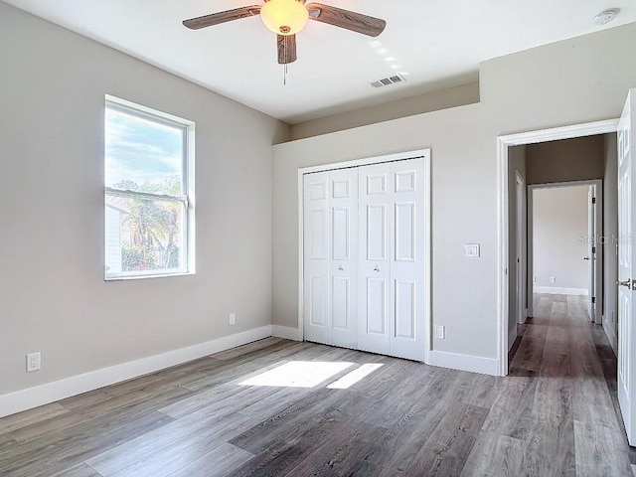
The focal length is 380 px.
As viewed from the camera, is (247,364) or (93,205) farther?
(247,364)

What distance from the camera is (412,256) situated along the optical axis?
3.75m

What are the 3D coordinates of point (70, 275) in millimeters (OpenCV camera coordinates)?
(-1901, 286, 2883)

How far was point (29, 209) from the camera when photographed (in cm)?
267

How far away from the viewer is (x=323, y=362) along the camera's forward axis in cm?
374

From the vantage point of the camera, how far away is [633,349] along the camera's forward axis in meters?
2.18

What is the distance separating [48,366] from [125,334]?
23.3 inches

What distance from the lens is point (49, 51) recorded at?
2.79 meters

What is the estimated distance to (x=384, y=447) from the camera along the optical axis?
2188mm

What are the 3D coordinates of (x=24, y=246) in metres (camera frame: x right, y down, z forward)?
(-2.07, 0.06, 2.64)

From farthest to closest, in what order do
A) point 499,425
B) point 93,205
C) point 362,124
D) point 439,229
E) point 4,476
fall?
point 362,124 → point 439,229 → point 93,205 → point 499,425 → point 4,476

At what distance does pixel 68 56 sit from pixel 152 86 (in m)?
0.69

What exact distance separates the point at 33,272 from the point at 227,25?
2.29m

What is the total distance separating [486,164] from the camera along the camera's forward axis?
11.0 feet

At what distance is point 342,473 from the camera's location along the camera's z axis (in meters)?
1.95

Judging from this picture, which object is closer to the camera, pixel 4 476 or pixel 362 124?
pixel 4 476

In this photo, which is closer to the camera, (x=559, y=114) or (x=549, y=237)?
(x=559, y=114)

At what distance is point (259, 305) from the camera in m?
4.64

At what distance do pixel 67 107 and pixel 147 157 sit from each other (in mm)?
746

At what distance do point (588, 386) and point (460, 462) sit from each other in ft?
5.87

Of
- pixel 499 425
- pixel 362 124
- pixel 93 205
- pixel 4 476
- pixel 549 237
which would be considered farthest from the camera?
pixel 549 237

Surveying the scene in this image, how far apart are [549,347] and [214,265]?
383cm

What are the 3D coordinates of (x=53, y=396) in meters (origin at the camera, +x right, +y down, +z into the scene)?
(-1.95, 1.16, 2.78)
